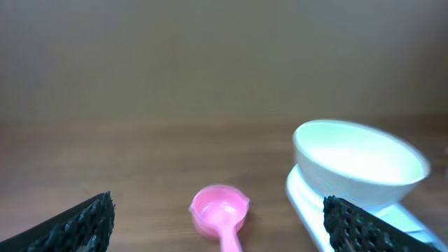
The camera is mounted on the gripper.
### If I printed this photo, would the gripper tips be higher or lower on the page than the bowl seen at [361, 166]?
lower

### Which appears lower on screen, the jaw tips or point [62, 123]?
the jaw tips

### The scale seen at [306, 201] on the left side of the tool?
no

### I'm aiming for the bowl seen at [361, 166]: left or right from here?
right

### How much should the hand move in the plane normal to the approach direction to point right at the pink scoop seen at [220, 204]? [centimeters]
left: 0.6 cm, then down: 17.6 cm

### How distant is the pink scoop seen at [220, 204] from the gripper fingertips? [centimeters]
25.0 cm

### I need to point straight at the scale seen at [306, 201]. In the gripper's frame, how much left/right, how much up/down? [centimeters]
right: 11.8 cm, then down: 16.8 cm

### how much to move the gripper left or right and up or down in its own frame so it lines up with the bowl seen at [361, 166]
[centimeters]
right: 23.1 cm, then down: 15.6 cm

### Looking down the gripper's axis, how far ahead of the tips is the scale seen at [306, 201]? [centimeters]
17.4 cm

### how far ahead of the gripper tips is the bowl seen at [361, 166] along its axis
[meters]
0.241 m

